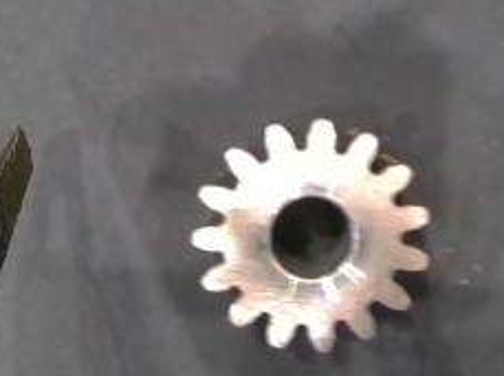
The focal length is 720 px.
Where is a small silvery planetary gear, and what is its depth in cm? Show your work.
Pixel: (309, 245)
Edge pixels: (310, 126), (310, 341)
Apparent size = 341 - 126 = 215 px
Physical size ≈ 4.3 cm
Depth = focal length · physical size / apparent size = 720 · 4.3 / 215 = 14.4 cm
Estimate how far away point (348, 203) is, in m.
0.14
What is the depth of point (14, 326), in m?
0.16
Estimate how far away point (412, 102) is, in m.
0.15
